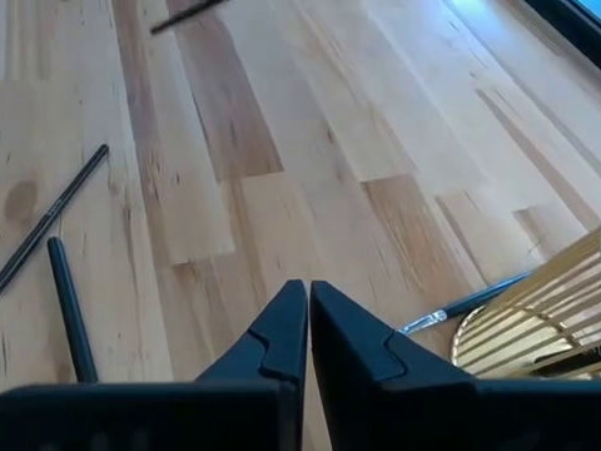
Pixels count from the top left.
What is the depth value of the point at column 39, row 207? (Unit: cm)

Around 21.8 centimetres.

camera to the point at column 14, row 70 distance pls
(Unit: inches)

Around 10.6 inches.

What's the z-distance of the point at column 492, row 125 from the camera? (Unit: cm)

31.7 centimetres.

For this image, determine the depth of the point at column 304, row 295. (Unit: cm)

I'd say 9.4 centimetres.

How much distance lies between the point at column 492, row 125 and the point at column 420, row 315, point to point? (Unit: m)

My estimate is 0.177 metres.

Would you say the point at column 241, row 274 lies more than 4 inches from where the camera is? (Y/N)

Y

